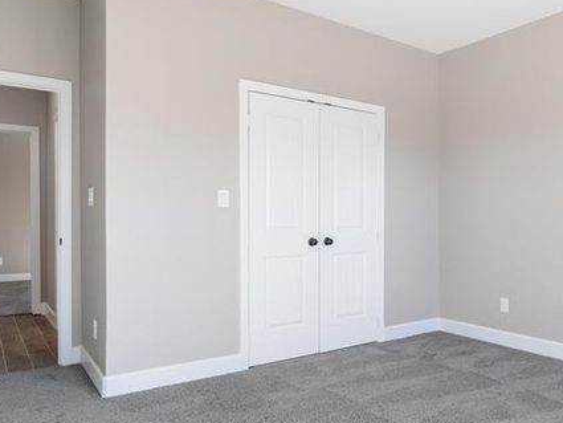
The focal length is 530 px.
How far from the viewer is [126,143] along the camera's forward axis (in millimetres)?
3726

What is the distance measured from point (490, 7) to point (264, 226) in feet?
8.16

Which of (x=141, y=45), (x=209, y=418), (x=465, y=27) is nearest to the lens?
(x=209, y=418)

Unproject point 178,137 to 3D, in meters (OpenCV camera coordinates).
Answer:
(-0.67, -0.51, 3.90)

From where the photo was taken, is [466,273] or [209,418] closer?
[209,418]

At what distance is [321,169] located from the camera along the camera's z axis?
4.54 meters

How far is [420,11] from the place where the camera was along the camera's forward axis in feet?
13.8

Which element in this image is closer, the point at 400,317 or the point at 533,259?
the point at 533,259

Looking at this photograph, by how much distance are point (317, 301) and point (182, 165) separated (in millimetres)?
1570

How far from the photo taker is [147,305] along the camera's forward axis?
377cm

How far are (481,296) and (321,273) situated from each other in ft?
5.00

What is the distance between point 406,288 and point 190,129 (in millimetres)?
2467

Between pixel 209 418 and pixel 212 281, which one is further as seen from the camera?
pixel 212 281

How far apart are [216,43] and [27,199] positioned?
23.2ft

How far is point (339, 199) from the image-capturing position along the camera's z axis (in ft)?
15.2

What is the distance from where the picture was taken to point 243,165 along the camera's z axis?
4.15 metres

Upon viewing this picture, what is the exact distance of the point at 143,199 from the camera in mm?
3779

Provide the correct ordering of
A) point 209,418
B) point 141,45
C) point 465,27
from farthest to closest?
point 465,27
point 141,45
point 209,418

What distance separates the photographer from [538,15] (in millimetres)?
4047

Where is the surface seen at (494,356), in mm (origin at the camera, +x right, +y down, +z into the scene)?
(1756, 1188, 4101)

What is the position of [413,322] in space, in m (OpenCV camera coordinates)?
(1.30, 1.08, 4.98)

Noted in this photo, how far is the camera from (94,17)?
3988 mm

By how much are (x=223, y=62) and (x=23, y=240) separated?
707 cm
